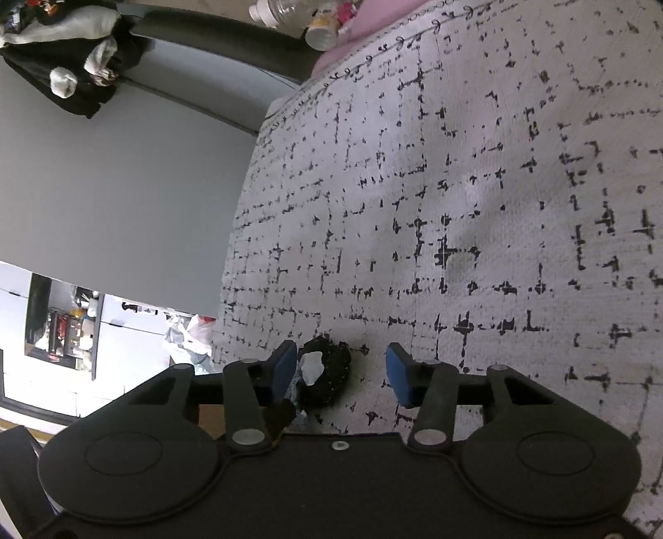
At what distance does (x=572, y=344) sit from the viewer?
0.104 meters

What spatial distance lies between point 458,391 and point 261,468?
5.8 cm

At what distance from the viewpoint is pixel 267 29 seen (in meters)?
0.424

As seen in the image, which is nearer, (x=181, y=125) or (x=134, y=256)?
(x=134, y=256)

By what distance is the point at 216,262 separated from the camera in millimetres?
1327

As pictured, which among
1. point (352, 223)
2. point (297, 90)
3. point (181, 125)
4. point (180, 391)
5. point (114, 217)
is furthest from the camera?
point (181, 125)

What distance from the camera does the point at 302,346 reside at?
0.854 feet

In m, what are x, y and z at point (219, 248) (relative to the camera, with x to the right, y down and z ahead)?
(-0.549, -0.113, 1.336)

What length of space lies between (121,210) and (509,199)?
4.429 ft

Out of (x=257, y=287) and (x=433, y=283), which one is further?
(x=257, y=287)

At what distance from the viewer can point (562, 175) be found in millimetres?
121

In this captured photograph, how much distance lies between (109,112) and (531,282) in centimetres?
153.4

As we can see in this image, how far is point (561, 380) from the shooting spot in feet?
0.337

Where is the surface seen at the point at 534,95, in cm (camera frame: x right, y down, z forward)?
(11.6, -10.6, 13.5)

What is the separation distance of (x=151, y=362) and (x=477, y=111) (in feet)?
8.883

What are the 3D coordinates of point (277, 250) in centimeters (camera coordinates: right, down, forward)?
(-6.9, -2.4, 33.4)

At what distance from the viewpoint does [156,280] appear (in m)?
1.147

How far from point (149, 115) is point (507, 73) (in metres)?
1.457

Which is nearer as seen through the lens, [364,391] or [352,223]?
[364,391]

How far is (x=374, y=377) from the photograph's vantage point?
0.199 meters

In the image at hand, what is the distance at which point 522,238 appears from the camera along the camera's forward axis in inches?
5.39

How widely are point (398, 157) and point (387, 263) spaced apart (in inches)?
3.20

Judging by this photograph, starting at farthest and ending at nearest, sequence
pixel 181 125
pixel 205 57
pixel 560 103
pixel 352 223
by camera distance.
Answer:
pixel 181 125, pixel 205 57, pixel 352 223, pixel 560 103
